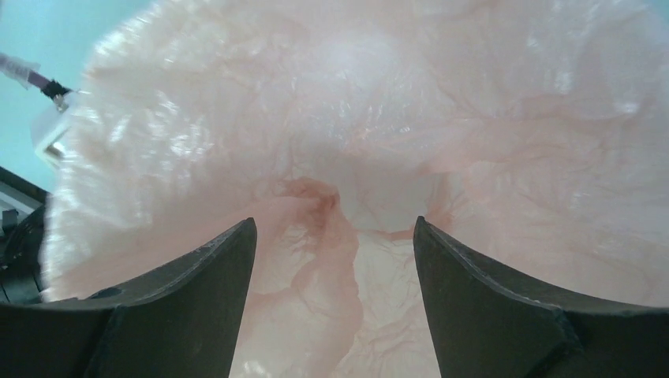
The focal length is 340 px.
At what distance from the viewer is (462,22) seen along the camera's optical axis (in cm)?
32.5

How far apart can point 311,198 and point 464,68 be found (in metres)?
0.194

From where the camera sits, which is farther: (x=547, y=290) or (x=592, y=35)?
(x=592, y=35)

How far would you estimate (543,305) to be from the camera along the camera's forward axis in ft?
0.202

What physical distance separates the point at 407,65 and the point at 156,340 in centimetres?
31.4

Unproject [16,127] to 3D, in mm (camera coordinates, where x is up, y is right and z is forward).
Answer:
(85, -440, 462)

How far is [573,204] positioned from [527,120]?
3.69 inches

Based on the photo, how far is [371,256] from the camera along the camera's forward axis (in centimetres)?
30.0

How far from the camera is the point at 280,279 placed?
0.278 metres

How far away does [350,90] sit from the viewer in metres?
0.310

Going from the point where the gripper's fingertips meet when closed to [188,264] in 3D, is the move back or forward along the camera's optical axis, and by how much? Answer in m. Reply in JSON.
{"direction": "back", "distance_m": 0.056}

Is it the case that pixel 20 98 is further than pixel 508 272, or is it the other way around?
pixel 20 98

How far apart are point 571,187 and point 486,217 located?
0.295ft

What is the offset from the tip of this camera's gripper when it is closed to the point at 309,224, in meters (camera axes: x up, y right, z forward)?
(-0.015, -0.023, 0.151)

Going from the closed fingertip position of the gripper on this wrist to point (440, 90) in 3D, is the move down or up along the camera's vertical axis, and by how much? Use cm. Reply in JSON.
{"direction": "up", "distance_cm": 11.1}

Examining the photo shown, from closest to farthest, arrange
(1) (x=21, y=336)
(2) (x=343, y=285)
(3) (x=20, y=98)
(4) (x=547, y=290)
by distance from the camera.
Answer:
(1) (x=21, y=336) < (4) (x=547, y=290) < (2) (x=343, y=285) < (3) (x=20, y=98)

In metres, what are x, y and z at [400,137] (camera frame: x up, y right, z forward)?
(0.047, 0.057, 0.311)

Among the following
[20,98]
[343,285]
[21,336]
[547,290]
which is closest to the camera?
[21,336]

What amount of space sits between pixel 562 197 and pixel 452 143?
122 mm

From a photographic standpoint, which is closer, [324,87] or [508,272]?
[508,272]

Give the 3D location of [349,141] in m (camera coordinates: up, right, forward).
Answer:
(0.043, 0.010, 0.305)

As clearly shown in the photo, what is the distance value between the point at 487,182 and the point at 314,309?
0.660 ft

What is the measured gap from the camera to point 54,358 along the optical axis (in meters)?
0.048

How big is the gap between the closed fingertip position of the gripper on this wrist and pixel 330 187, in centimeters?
15.9

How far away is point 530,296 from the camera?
70 millimetres

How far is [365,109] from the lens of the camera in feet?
1.023

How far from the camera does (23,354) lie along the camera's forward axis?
0.140ft
